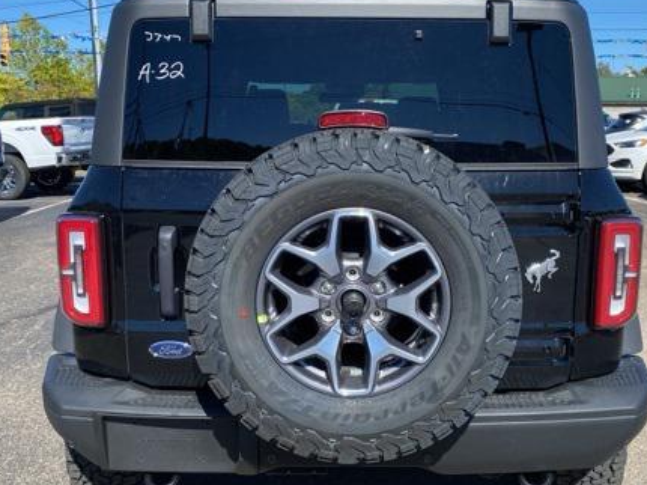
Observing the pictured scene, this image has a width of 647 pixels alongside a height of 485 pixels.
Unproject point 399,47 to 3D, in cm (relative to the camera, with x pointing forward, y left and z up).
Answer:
(266, -26, 67)

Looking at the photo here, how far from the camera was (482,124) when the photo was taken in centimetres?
262

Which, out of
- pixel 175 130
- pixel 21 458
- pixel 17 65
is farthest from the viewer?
pixel 17 65

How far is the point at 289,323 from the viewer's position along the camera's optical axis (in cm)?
231

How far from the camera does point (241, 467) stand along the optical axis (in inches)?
99.0

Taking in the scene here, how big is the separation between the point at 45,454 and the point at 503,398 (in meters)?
2.34

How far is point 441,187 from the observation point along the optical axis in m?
2.20

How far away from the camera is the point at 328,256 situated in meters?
2.26

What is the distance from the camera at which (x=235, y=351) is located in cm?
224

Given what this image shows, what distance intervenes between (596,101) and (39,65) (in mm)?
50403

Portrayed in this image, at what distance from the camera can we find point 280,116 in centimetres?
268

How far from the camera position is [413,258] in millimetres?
2354

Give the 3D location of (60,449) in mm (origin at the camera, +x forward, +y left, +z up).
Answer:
(3801, 1281, -1011)

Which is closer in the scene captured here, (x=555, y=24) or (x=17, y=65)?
(x=555, y=24)

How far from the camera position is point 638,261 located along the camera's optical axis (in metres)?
2.55

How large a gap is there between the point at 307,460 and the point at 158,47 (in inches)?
58.1

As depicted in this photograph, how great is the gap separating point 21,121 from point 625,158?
11867 millimetres

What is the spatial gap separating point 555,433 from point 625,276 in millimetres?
573

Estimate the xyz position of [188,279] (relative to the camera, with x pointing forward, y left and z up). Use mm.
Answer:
(2264, 393, -108)

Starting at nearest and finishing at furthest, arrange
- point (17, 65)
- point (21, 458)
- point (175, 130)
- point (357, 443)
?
point (357, 443), point (175, 130), point (21, 458), point (17, 65)

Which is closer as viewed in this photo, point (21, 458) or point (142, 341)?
point (142, 341)

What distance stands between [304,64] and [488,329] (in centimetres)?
113

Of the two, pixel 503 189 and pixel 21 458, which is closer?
pixel 503 189
